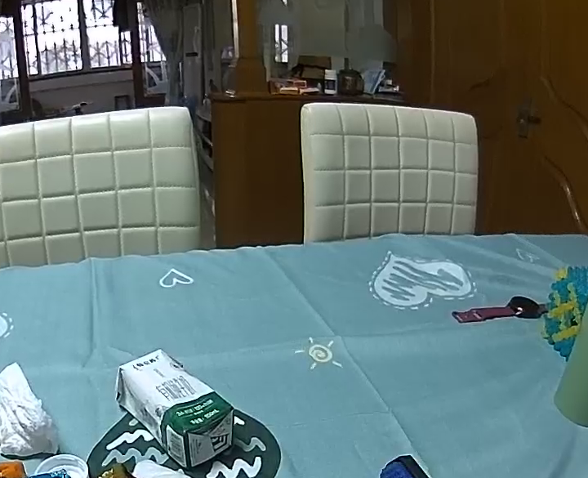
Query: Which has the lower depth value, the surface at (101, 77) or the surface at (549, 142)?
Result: surface at (549, 142)
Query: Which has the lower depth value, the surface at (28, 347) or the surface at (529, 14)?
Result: surface at (28, 347)
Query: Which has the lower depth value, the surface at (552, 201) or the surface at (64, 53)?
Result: surface at (552, 201)
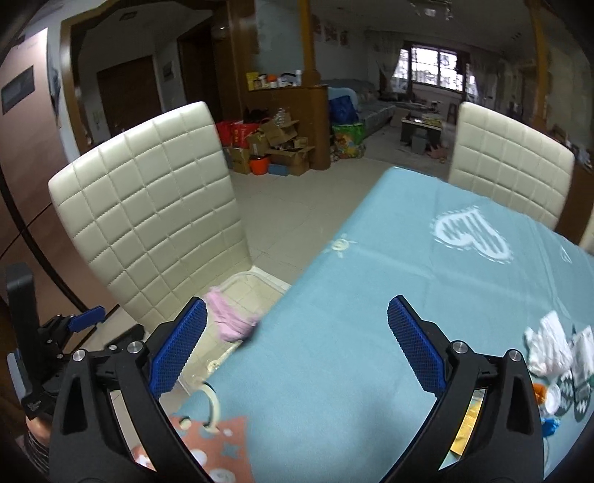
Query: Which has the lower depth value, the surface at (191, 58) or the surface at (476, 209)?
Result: surface at (476, 209)
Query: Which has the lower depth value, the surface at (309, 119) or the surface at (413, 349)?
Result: surface at (413, 349)
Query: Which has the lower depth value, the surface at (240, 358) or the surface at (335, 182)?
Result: surface at (240, 358)
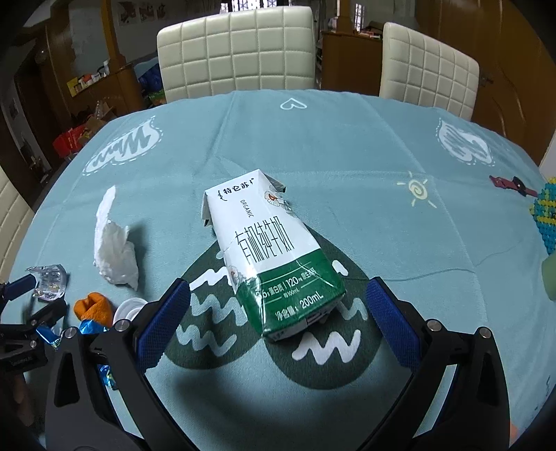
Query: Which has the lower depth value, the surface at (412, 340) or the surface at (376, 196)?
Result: surface at (412, 340)
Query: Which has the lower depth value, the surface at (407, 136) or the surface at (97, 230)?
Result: surface at (97, 230)
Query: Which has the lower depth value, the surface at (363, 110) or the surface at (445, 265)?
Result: surface at (445, 265)
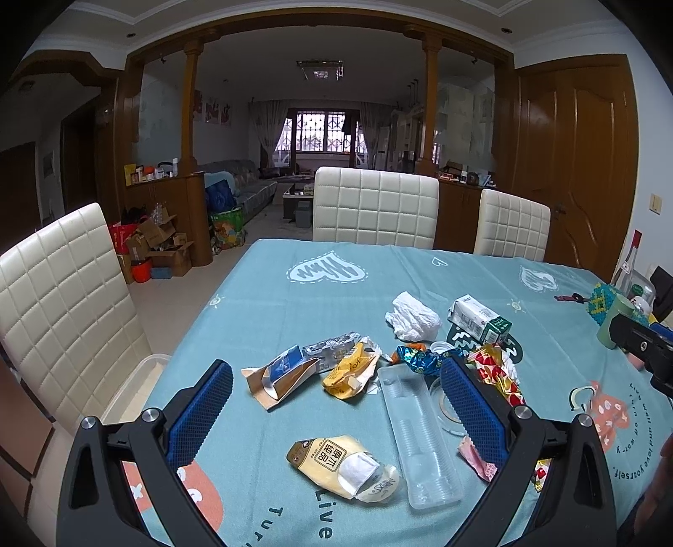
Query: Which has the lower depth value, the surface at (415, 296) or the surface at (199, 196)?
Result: surface at (415, 296)
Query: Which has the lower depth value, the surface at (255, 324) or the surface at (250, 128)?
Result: surface at (255, 324)
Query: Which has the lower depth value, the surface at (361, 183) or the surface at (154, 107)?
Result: surface at (361, 183)
